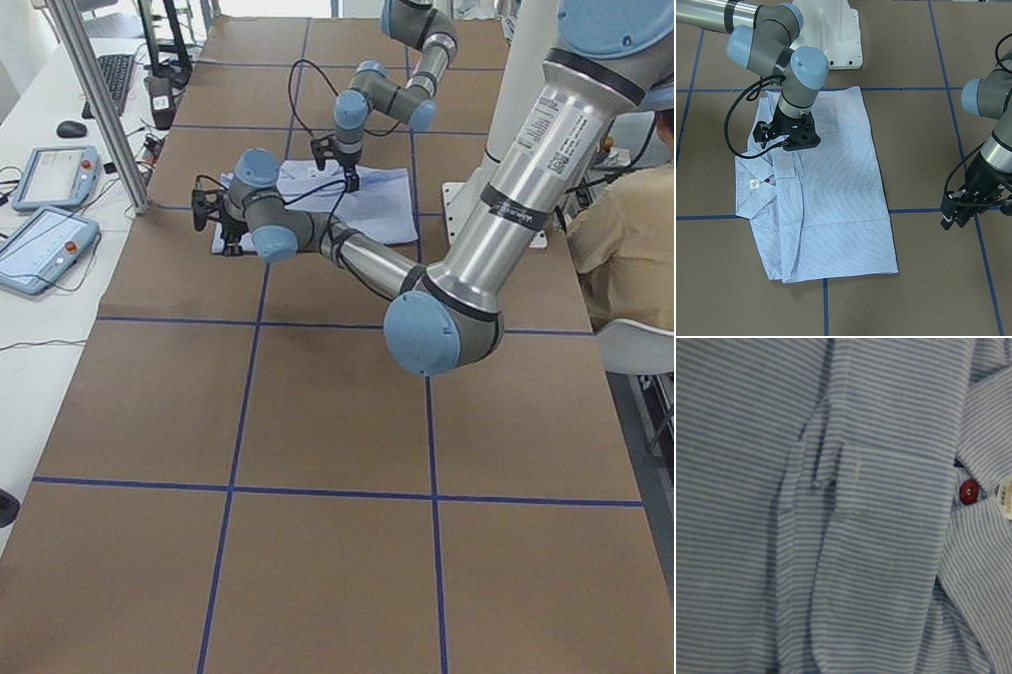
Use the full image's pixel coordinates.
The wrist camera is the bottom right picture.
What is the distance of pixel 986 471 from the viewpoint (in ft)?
0.54

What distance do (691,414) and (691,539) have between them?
4.6cm

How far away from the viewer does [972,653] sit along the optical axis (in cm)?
16.7

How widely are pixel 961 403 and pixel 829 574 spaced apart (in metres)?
0.10

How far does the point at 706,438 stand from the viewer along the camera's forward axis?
0.388 ft

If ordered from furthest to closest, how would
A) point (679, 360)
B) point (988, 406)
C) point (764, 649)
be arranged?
point (988, 406), point (764, 649), point (679, 360)

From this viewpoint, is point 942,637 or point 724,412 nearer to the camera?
point 724,412

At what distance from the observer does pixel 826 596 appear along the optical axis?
131 mm

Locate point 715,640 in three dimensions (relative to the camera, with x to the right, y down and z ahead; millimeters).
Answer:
(-50, 52, 127)

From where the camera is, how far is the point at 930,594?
0.15 m

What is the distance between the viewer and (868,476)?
0.13m

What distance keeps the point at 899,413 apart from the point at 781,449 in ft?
0.17

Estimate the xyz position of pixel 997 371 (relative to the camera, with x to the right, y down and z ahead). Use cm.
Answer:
(7.7, -6.7, 16.0)

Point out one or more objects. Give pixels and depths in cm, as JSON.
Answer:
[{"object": "red button", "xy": [968, 492], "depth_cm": 16.2}]

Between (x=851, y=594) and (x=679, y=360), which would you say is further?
(x=851, y=594)

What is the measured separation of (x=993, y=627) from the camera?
0.547 ft

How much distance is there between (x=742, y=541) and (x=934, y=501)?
0.08 m

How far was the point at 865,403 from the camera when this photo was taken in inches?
5.23
